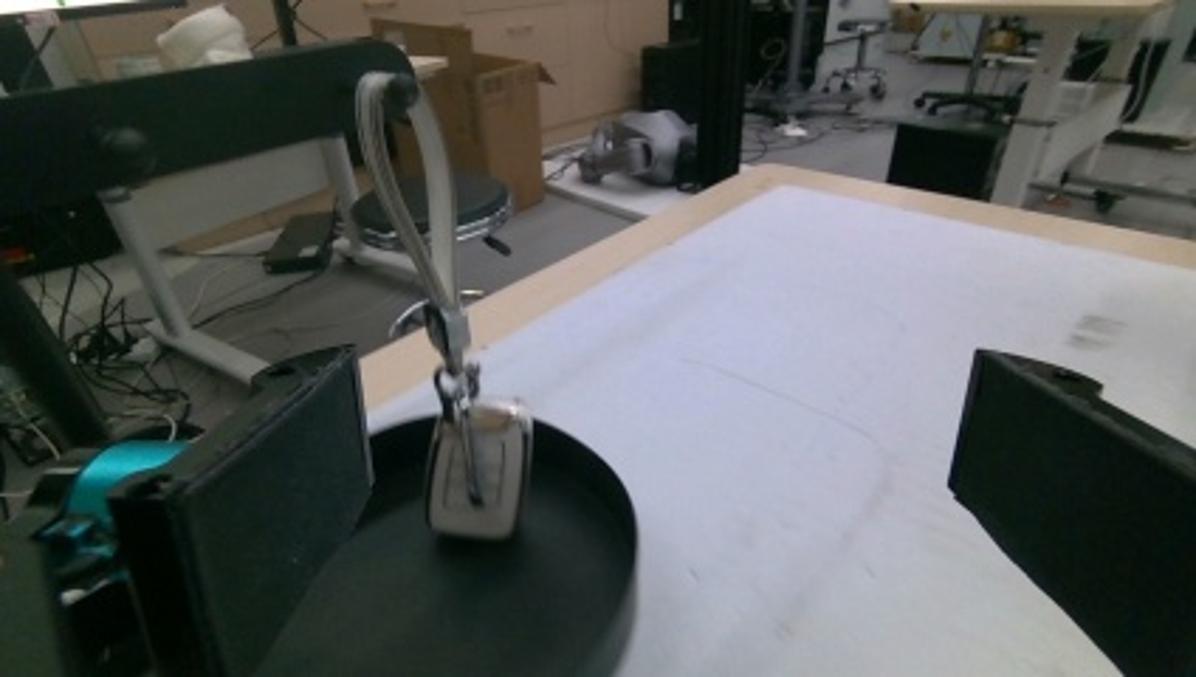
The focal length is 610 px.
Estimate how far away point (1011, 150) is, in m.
1.76
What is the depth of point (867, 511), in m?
0.27
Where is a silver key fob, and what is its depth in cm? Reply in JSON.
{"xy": [480, 466], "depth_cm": 25.6}
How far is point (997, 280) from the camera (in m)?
0.45
